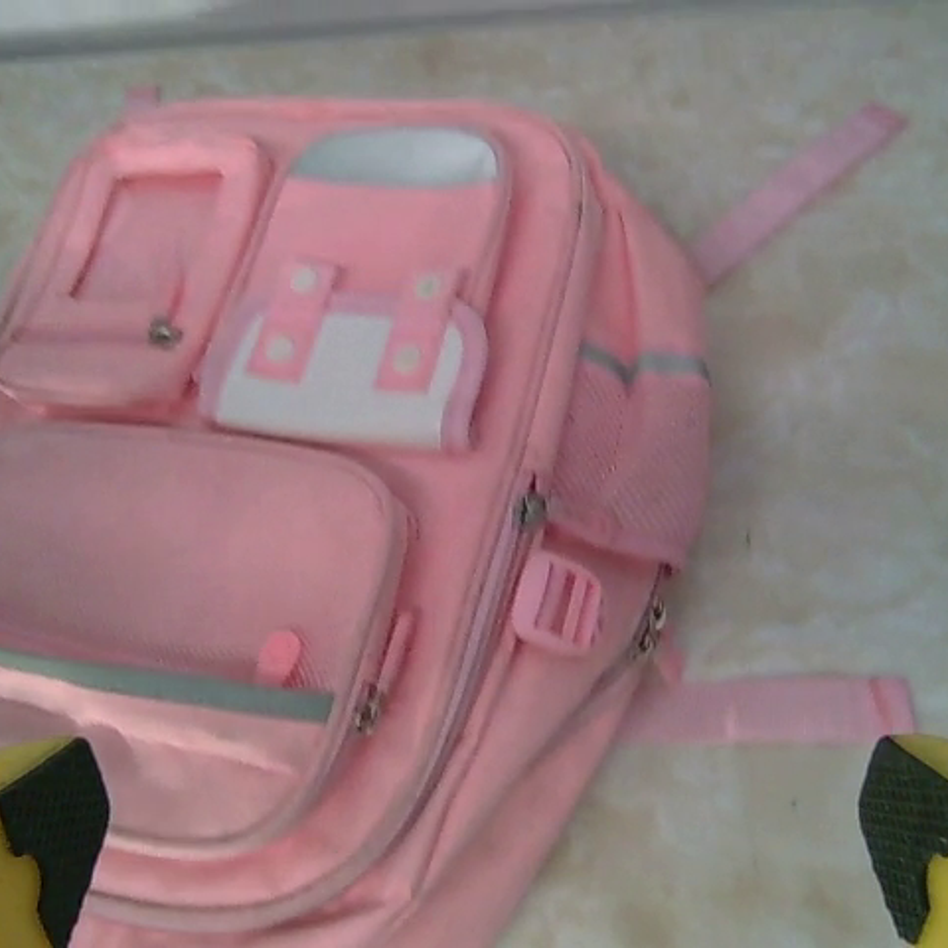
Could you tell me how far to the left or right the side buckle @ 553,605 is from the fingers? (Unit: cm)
Right 2.7 cm.
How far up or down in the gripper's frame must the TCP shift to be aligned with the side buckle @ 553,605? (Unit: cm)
Down 9.3 cm.
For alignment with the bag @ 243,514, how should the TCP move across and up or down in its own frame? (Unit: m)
Left 0.091 m and down 0.069 m.
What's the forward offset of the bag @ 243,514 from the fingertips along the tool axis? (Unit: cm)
19.6 cm.
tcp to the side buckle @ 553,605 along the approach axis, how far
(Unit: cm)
16.9 cm.
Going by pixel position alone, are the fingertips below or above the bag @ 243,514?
Below.
